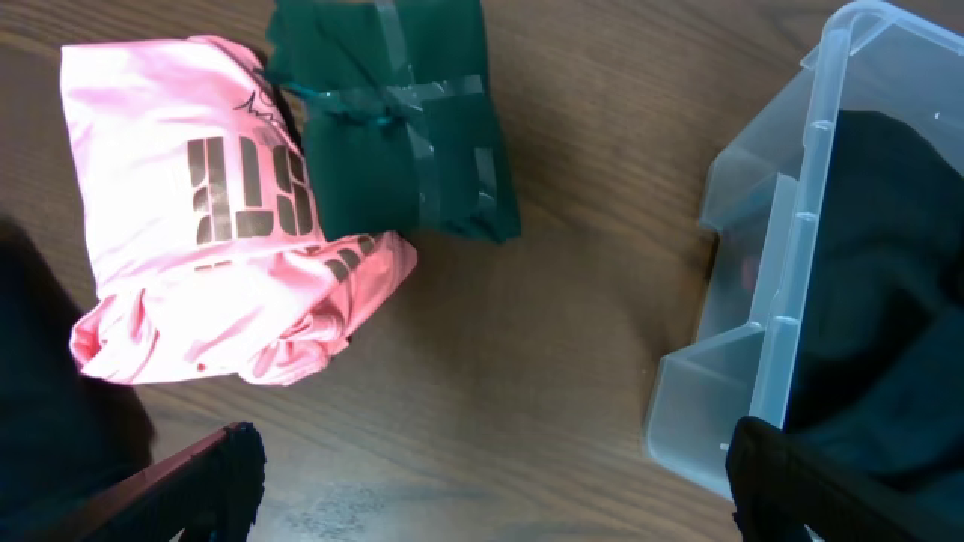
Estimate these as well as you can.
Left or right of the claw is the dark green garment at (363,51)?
left
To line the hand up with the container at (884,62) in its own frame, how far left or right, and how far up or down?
right 8.7 in / up 2.3 in
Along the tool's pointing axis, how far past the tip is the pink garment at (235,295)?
approx. 6.2 in
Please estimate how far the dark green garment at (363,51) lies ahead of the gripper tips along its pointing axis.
approx. 10.1 in
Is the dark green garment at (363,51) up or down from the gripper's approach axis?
up
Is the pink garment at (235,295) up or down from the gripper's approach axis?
down
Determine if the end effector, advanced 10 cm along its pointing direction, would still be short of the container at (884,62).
yes
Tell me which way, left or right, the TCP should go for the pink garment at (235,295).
left
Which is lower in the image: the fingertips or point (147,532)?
point (147,532)
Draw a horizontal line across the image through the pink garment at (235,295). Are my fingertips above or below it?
below
